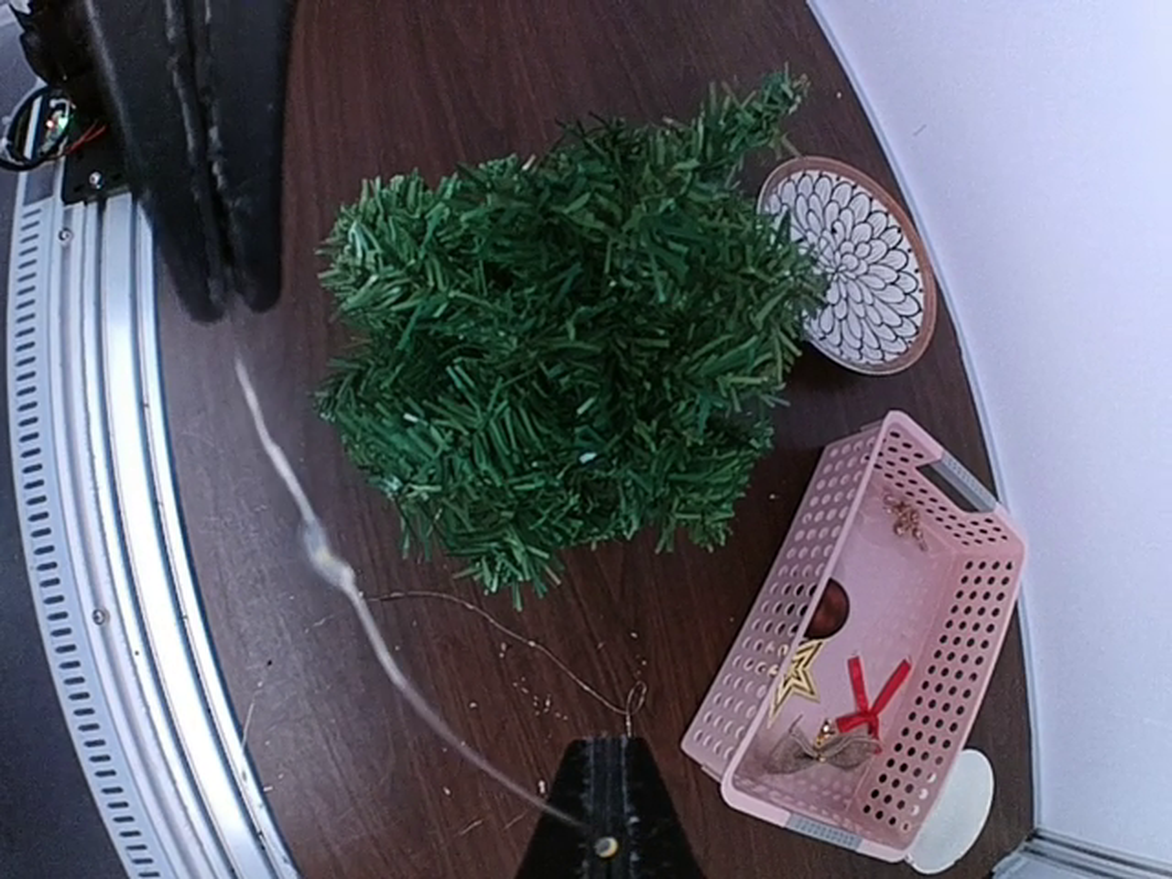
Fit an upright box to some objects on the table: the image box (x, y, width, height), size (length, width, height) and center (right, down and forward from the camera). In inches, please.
- green artificial christmas tree: [319, 73, 505, 529], [5.6, 5.5, 11.3], [-1.4, -0.5, 10.5] in
- pink plastic basket: [683, 412, 343, 449], [11.7, 8.9, 3.4], [8.8, 6.3, 16.8] in

